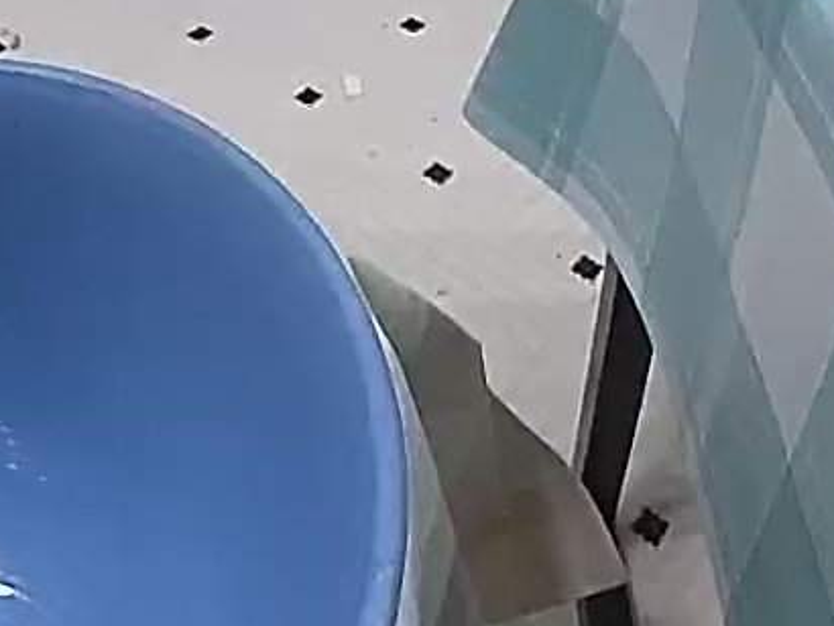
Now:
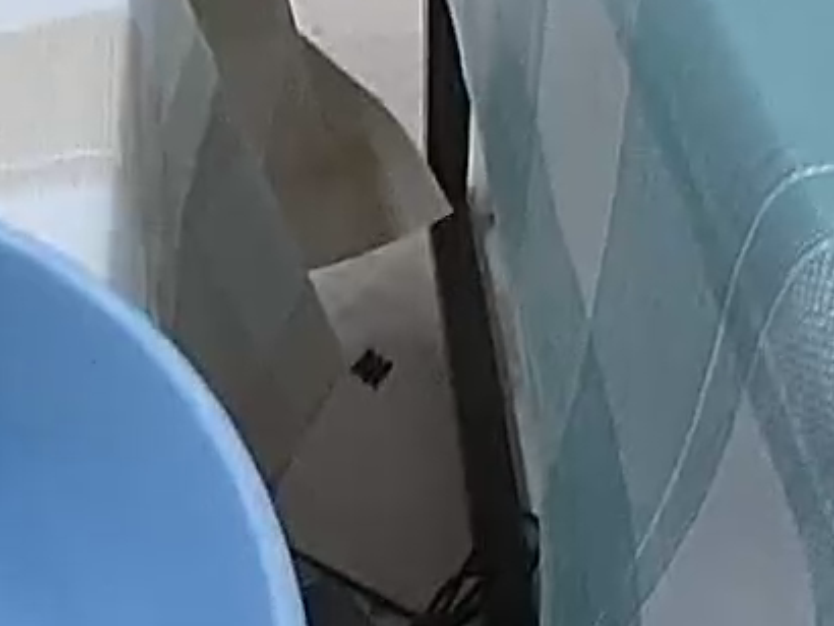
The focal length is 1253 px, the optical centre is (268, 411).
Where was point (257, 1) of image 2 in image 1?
[447, 369]
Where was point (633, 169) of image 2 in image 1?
out of view
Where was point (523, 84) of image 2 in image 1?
out of view
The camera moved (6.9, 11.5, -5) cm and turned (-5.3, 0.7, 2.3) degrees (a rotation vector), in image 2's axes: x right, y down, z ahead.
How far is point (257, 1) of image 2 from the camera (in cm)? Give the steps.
Same point in image 1: (447, 369)
Lens distortion: too large to triangulate
Estimated depth ≈ 51.5 cm
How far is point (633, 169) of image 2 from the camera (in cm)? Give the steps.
Same point in image 1: out of view, so can't triangulate
Estimated depth ≈ 23.5 cm
